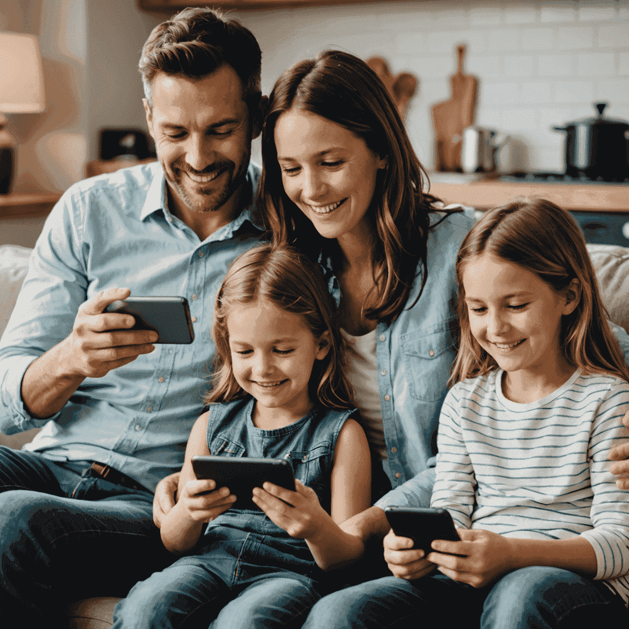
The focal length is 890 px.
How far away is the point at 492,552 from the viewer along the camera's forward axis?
4.15 ft

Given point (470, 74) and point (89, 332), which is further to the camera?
point (470, 74)

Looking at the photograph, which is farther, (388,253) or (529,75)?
(529,75)

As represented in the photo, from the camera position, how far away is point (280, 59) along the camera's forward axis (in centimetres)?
450

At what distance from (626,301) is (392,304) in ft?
1.48

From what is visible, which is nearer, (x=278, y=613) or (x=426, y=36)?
(x=278, y=613)

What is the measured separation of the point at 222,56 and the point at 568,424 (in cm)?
98

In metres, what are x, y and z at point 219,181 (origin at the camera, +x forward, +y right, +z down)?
(1.83, -0.19, -0.27)

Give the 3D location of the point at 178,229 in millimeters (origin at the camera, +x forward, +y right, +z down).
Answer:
(1885, -288, -180)

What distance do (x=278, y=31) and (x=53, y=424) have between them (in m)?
3.12

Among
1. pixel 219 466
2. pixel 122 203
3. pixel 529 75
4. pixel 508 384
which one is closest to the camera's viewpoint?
pixel 219 466

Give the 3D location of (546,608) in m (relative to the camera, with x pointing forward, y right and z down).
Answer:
(1.21, 0.32, 0.40)

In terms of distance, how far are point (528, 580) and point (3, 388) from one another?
1.07 metres

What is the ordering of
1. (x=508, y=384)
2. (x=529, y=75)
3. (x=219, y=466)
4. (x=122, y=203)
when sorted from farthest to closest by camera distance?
(x=529, y=75) → (x=122, y=203) → (x=508, y=384) → (x=219, y=466)

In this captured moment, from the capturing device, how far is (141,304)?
58.9 inches

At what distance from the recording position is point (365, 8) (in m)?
4.27

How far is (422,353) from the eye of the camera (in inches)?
66.6

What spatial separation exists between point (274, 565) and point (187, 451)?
0.30 meters

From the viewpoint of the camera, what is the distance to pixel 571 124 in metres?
3.54

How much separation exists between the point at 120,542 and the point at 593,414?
0.83m

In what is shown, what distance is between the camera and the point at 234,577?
1.48m

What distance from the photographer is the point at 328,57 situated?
168 centimetres

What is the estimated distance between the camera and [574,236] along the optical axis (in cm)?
152
